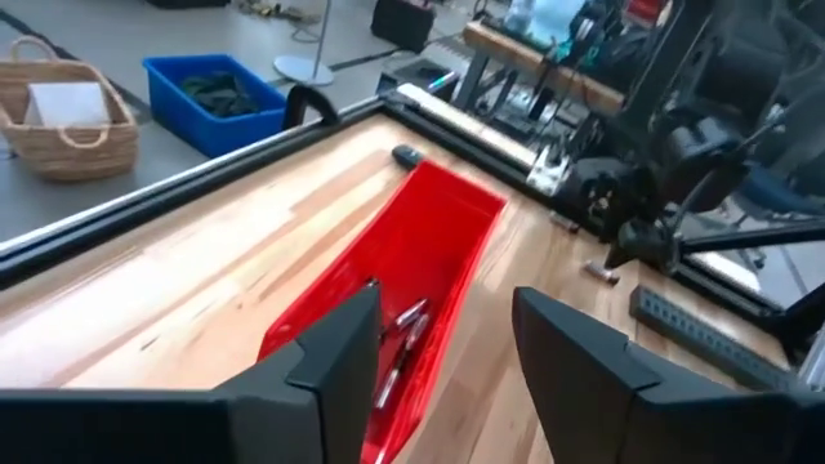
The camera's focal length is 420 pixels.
Question: Estimate the sideways and vertical offset of the batteries at 409,316 from the gripper's line of sight. (in m) Reply in plain English.
Answer: Roughly 0.017 metres left and 0.155 metres down.

Question: what depth is the batteries at 409,316 at
(in m) Reply in plain English.
Answer: Somewhere near 0.401 metres.

